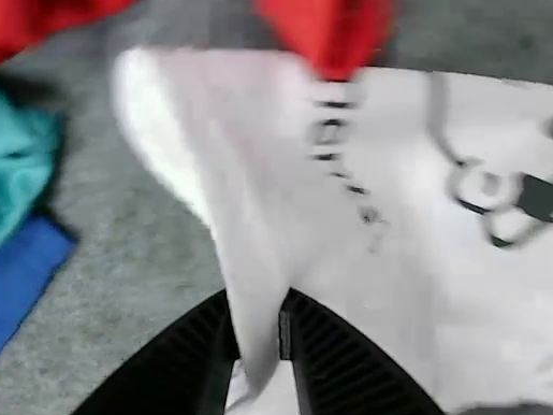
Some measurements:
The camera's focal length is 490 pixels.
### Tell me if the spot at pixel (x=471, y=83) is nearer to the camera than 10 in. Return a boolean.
true

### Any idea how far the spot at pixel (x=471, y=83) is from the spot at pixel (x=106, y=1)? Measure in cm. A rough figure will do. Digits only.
12

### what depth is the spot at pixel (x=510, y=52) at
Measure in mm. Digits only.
164

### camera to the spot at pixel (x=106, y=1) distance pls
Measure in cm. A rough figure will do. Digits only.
16

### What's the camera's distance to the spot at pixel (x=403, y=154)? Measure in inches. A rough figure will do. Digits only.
7

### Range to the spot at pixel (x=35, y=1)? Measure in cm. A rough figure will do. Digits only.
15

